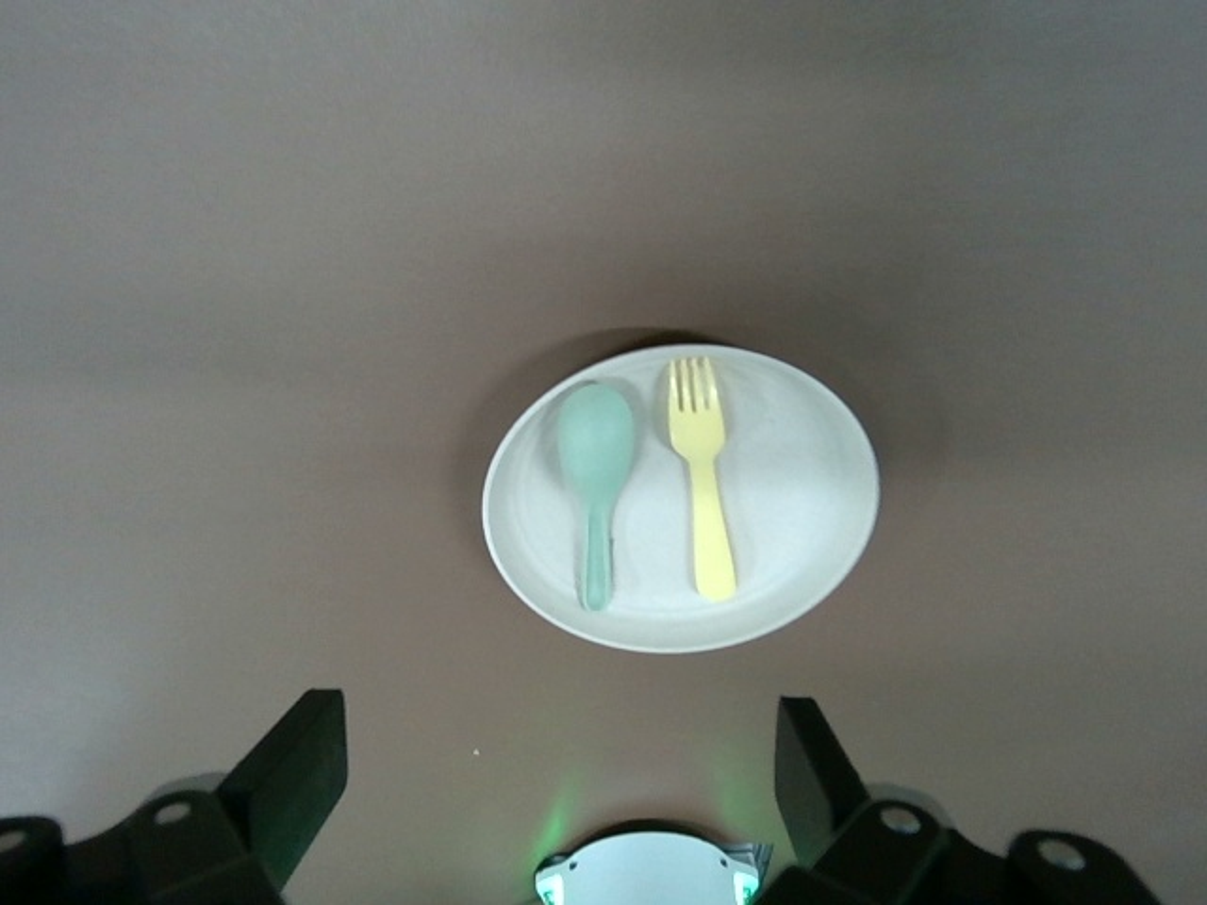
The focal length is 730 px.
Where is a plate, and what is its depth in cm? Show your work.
Pixel: (798, 479)
Opposite edges: (483, 499), (877, 499)
Apparent size = 877 - 483 = 394 px
Actual size: about 20.1 cm
Depth = focal length * actual size / apparent size = 730 * 20.1 / 394 = 37.2 cm
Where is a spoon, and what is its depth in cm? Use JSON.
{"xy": [596, 438], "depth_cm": 34.7}
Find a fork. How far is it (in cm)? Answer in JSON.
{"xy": [693, 413], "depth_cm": 35.0}
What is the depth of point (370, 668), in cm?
46.6
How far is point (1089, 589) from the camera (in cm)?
44.3
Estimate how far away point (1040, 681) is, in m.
0.49
